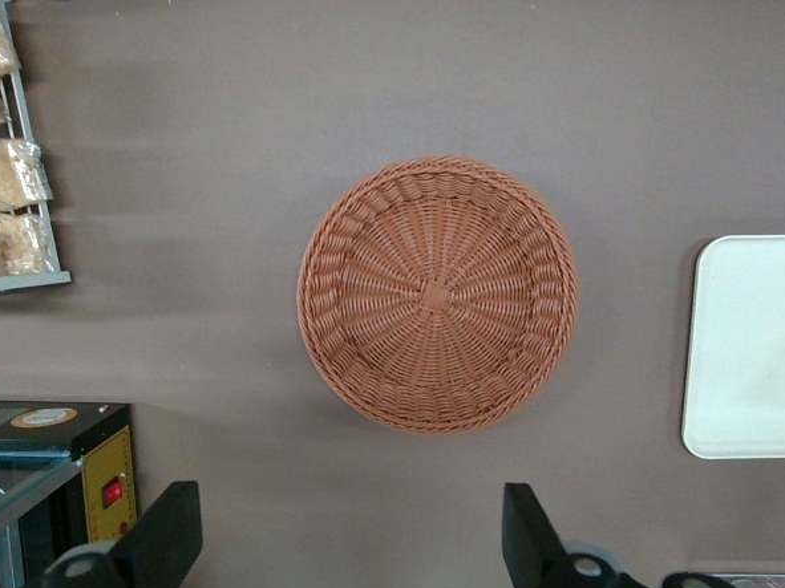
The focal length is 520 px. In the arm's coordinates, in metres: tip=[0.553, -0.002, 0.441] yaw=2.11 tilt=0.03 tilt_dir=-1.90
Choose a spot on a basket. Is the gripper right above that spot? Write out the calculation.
Basket: at (436, 297)
Where the gripper would land: (389, 318)
Error right in the image ≈ 0.053 m
Error up in the image ≈ 0.023 m
Image right, in the arm's axes = (cos(yaw), sin(yaw)) = (cos(2.11), sin(2.11)) = (-0.513, 0.858)
Image up, in the arm's axes = (-sin(yaw), cos(yaw)) = (-0.858, -0.513)
Move = error right * image right + error up * image up = 0.053 * (-0.513, 0.858) + 0.023 * (-0.858, -0.513) = (-0.047, 0.034) m
New position = tip + move = (0.553, -0.002) + (-0.047, 0.034) = (0.506, 0.032) m
Length of the move = sqrt((-0.047)^2 + 0.034^2) = 0.058 m
Lined up (within 0.02 m)? 0.058 >= 0.02, so no
